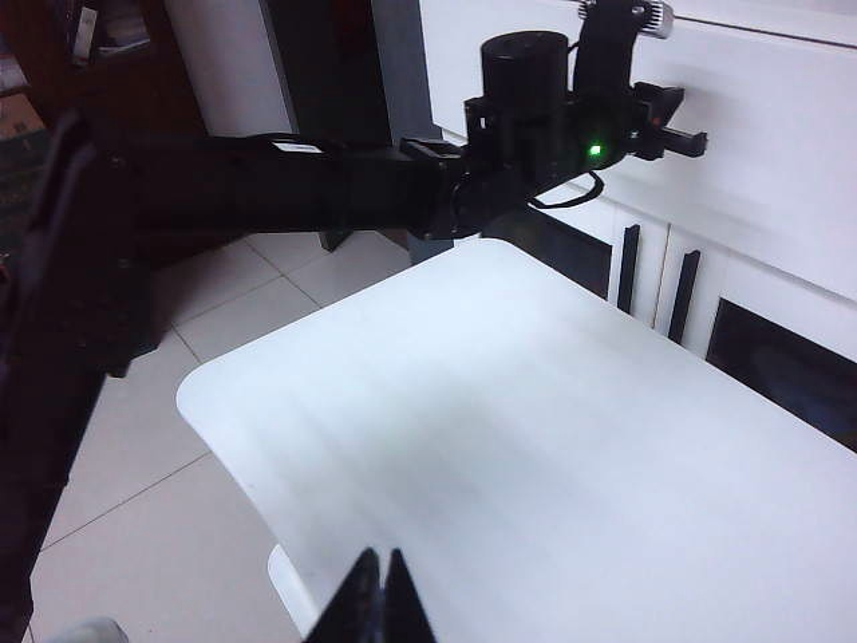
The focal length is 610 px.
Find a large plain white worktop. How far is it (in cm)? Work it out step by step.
Position in the image: (536, 429)
Edges: (202, 440), (832, 440)
Apparent size = 832 - 202 = 630 px
Actual size ~ 59.9 cm
Depth = focal length * actual size / apparent size = 610 * 59.9 / 630 = 58.0 cm
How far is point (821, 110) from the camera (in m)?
0.48
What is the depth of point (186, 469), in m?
1.64
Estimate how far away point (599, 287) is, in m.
0.80
